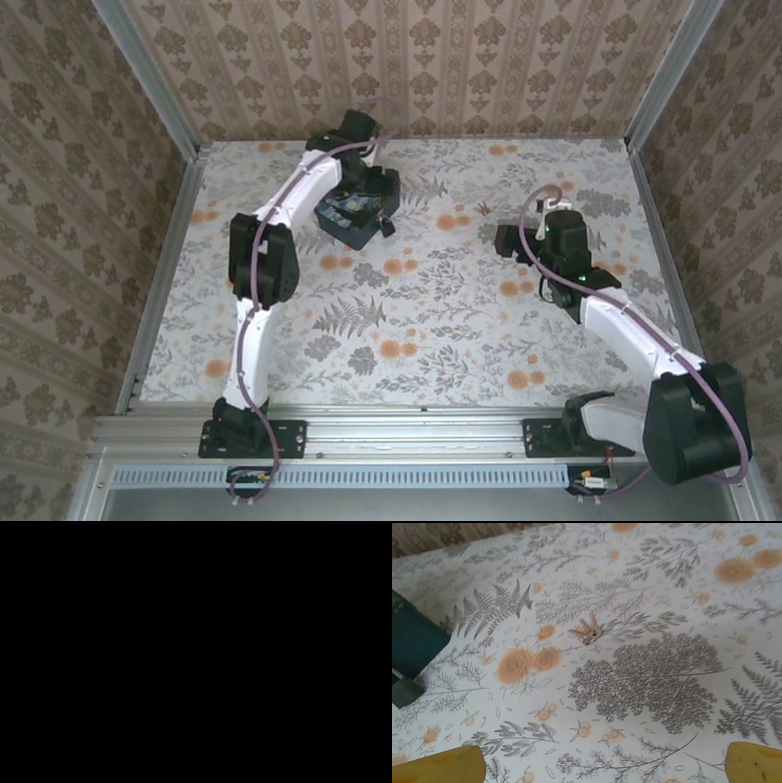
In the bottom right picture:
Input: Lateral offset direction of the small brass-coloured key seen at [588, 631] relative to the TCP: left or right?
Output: left
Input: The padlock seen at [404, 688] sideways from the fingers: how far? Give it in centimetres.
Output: left by 23.4 centimetres
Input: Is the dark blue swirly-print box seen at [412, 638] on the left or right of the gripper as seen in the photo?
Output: left
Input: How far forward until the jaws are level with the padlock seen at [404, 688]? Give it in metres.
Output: ~0.188 metres
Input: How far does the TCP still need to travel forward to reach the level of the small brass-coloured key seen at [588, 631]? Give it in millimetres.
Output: ~217 millimetres
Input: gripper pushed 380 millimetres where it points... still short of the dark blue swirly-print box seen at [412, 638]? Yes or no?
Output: no
